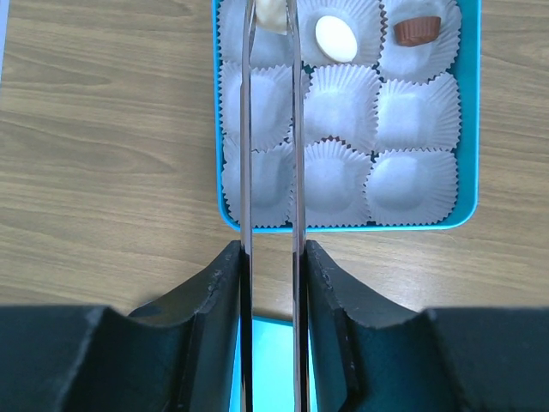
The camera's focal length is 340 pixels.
- Suppose a detector swapped the horizontal pixel positions of the brown chocolate located at x=418, y=29 and the white oval chocolate located at x=334, y=39, with x growing rightward. Would the x-value it gives the brown chocolate located at x=418, y=29 be too small or too large?
= too small
- If this photo were flipped vertically, top to bottom, would the white oval chocolate located at x=334, y=39 be on the right or left side of the brown chocolate located at x=418, y=29?
= left
